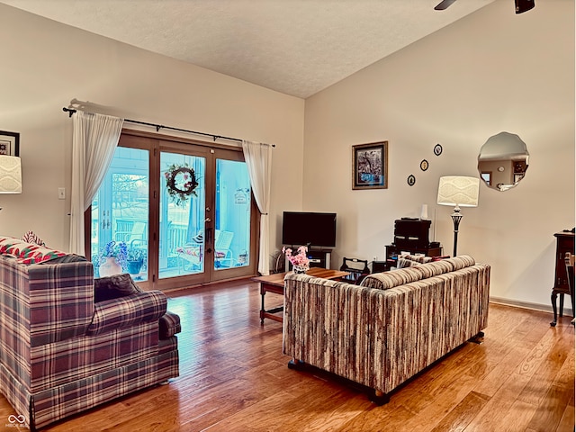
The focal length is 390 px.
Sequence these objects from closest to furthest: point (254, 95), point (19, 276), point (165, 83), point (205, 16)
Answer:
point (19, 276) → point (205, 16) → point (165, 83) → point (254, 95)

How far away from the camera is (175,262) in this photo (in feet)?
18.4

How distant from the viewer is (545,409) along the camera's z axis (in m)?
2.44

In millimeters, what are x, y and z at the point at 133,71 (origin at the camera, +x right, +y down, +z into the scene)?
(-1969, -1842, 5000)

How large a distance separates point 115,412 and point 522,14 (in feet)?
19.5

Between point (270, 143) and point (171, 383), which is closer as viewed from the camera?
point (171, 383)

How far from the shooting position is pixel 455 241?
196 inches

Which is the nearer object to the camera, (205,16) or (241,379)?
(241,379)

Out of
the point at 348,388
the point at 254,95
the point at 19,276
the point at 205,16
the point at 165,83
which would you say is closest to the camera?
the point at 19,276

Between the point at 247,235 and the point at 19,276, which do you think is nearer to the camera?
the point at 19,276

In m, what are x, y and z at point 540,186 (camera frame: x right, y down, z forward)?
(3.09, -0.36, 4.79)

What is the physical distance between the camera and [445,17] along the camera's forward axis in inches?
207

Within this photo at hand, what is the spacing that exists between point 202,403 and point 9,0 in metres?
4.30

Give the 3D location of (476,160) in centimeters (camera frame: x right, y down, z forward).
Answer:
(255, -75, 530)

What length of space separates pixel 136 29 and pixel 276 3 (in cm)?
166

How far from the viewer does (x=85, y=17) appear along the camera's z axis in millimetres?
4285

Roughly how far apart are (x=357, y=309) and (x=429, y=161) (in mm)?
3853

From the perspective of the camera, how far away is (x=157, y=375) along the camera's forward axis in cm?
262

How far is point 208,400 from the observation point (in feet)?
8.22

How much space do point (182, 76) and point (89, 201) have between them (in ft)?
7.10

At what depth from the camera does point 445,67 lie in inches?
218

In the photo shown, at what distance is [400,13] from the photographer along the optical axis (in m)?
5.00

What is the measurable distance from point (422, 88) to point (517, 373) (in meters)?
4.18
